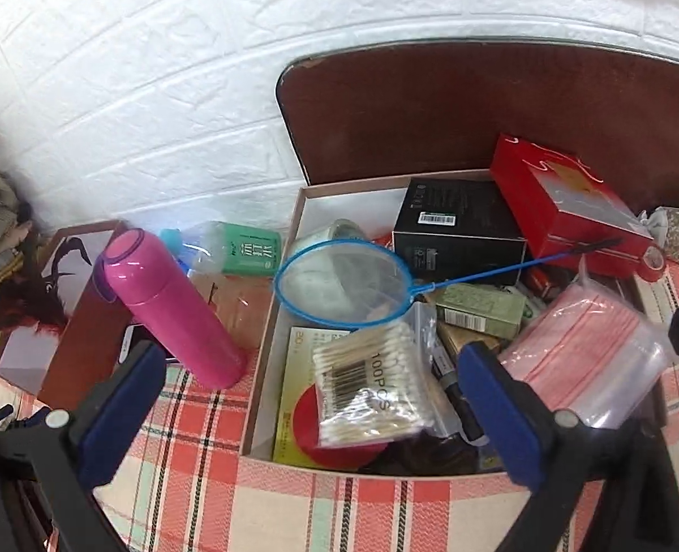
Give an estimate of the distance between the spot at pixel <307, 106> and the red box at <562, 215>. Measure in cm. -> 22 cm
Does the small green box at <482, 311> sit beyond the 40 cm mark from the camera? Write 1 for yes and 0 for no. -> 0
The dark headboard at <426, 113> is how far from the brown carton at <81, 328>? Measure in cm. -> 44 cm
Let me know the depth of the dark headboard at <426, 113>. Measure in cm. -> 27 cm
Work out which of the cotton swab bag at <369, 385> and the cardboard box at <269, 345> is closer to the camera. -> The cotton swab bag
